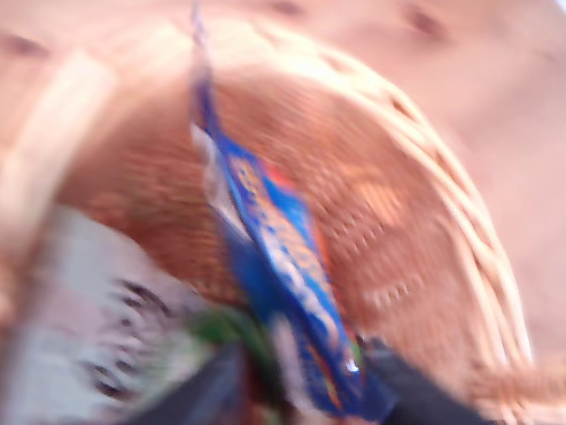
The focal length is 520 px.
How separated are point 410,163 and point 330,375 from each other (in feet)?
0.268

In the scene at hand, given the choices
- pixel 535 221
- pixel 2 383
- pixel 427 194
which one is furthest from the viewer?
pixel 535 221

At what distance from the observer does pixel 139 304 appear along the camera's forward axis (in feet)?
0.618

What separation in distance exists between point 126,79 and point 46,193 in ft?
0.135

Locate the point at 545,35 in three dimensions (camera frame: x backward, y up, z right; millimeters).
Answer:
(-437, 145, 216)

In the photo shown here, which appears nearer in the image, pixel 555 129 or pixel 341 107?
pixel 341 107

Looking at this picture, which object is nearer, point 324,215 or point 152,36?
point 152,36

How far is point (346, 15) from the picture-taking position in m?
0.369

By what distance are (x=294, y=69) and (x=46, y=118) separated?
82mm

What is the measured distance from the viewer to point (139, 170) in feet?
0.704

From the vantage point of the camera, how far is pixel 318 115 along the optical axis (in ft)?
0.657

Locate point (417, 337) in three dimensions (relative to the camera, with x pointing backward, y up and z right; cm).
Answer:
(-19.9, -4.8, 5.2)

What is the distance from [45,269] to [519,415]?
15.5cm

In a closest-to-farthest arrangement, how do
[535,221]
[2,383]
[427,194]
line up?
[2,383]
[427,194]
[535,221]

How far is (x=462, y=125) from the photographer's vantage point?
36.6cm

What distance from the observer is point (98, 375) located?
16.9cm

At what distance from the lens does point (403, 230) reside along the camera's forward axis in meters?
0.203

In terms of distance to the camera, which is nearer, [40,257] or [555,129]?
[40,257]

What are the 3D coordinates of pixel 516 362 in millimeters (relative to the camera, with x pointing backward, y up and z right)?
(-169, -49, 77)

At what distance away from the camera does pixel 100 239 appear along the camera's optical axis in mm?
184

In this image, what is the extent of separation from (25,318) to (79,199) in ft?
0.160

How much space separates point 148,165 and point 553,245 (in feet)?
0.909

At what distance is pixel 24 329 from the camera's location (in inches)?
6.14
